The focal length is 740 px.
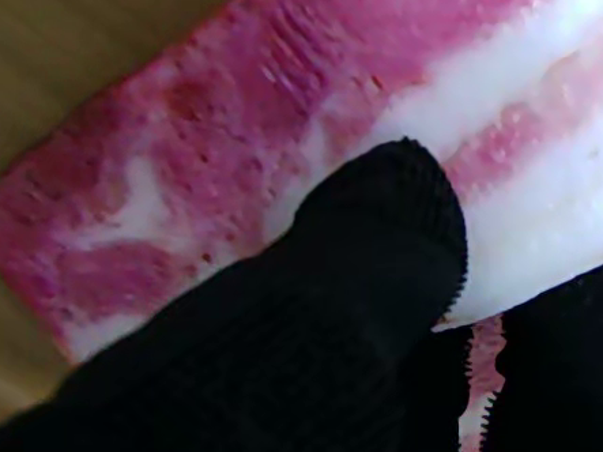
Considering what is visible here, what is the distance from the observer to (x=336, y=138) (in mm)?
116

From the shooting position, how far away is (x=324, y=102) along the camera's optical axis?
11.5 centimetres

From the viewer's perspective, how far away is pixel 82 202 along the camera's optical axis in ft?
0.44

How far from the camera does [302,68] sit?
114mm

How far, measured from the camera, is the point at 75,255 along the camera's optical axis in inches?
5.42

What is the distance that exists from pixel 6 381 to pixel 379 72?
106 mm

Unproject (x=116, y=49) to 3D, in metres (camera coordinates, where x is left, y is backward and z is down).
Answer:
(0.026, -0.122, -0.026)

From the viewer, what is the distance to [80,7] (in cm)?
11.9

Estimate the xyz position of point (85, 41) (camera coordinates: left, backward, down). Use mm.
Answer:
(30, -122, -27)

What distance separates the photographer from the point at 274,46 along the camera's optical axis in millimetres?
115

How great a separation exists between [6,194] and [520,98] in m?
0.09

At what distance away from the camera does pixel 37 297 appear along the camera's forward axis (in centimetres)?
14.4

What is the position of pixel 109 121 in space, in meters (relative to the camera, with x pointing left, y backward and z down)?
(0.028, -0.127, -0.016)

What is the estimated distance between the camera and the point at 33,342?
16.2cm

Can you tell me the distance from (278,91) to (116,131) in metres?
0.03
